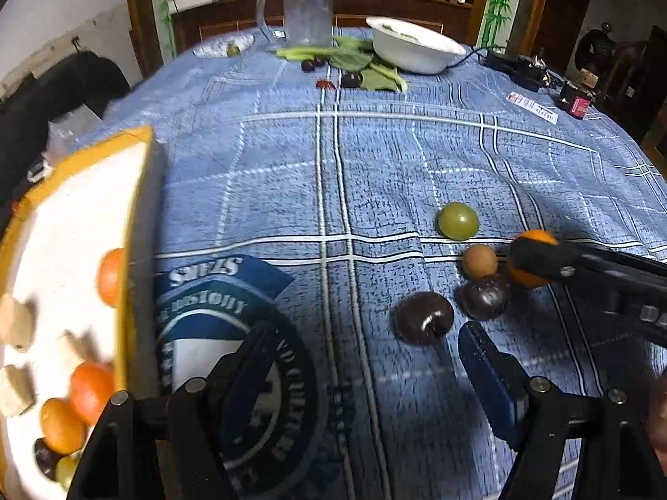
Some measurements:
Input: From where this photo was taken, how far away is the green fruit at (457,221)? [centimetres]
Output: About 18 centimetres from the camera.
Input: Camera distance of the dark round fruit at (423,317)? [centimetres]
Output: Roughly 13 centimetres from the viewpoint.
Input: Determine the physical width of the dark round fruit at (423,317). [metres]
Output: About 0.03 metres across.
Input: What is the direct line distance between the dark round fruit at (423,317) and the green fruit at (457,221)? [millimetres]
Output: About 71 millimetres.
